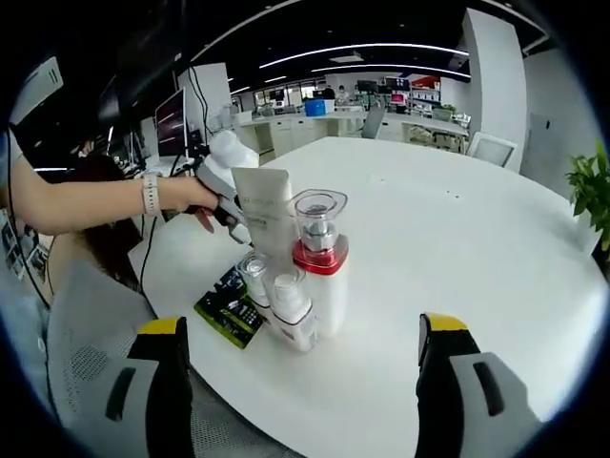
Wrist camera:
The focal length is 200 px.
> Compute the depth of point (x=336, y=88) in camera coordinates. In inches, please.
Maybe 177.1 in.
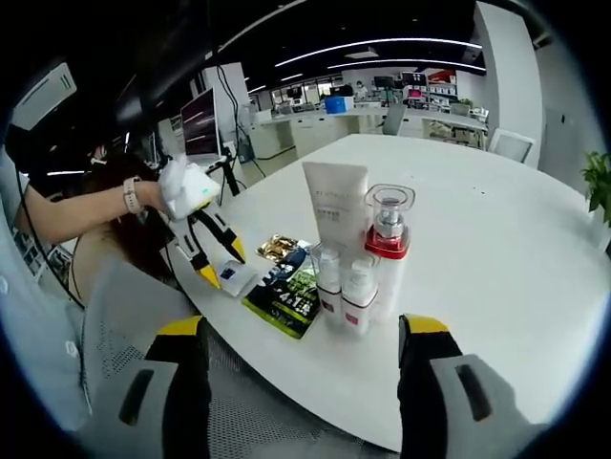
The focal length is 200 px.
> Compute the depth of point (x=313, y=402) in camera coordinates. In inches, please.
Maybe 6.0 in.
